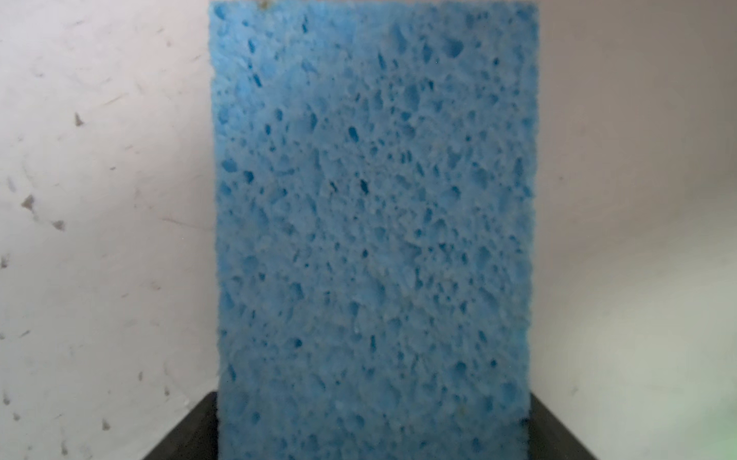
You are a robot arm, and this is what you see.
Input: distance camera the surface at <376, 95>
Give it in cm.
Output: 7.3 cm
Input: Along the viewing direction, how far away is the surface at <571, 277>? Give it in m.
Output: 0.094 m
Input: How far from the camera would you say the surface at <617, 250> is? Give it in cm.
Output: 9.3 cm
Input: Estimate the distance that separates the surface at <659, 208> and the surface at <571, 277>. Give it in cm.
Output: 2.9 cm
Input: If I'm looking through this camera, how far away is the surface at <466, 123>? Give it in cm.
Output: 7.4 cm
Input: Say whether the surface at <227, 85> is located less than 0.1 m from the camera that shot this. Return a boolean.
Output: true
